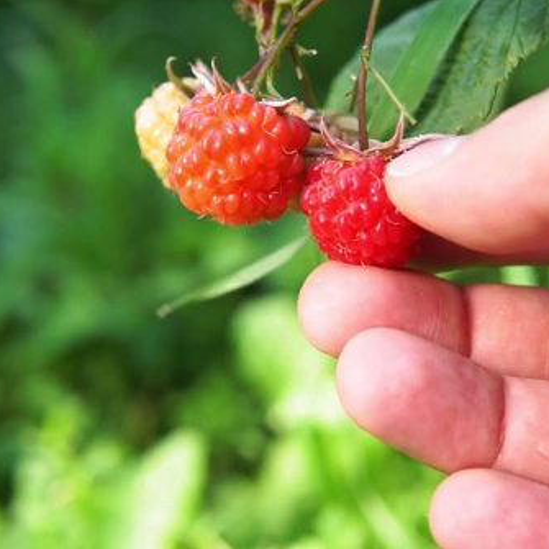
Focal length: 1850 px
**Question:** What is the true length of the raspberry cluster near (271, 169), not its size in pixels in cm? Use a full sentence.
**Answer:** The physical length of the raspberry cluster near (271, 169) comes to roughly 4.0 centimetres.

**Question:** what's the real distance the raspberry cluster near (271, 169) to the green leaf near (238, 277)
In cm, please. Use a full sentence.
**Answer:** The distance of the raspberry cluster near (271, 169) from the green leaf near (238, 277) is about 2.7 centimetres.

